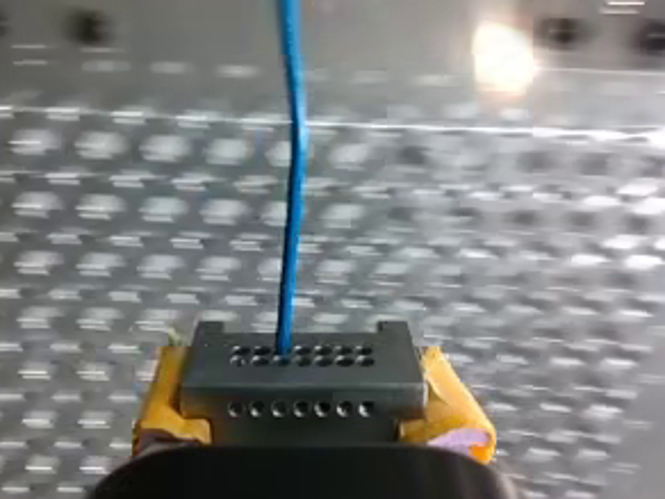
Tell me the distance from the camera to pixel column 128, row 283. [m] Reply in plain English.

Roughly 0.228 m from the viewpoint.

Tell me how far into the scene pixel column 351, row 254 sits, measured from the camera. [m] Reply in plain English.

0.233 m or so.

So how far away from us is pixel column 429, row 181 in this picture (m)? Reply in plain English.

Looks like 0.227 m.

Work out how far pixel column 48, row 272 is from the camera's viewpoint. [m] Reply in plain English.

0.224 m or so.

What's the straight distance from pixel column 48, row 272 over to pixel column 128, row 283 (m)? Reply in plain English.

Just about 0.026 m.

Given pixel column 233, row 436 and pixel column 427, row 283, return the one closer to the camera. Reply in plain English.

It's pixel column 233, row 436.

distance camera pixel column 461, row 142
[m] Reply in plain English.

0.224 m, roughly.

Compute the norm of the vector from pixel column 461, row 142 to pixel column 427, row 283. [m] Reply in plain English.

approx 0.049 m

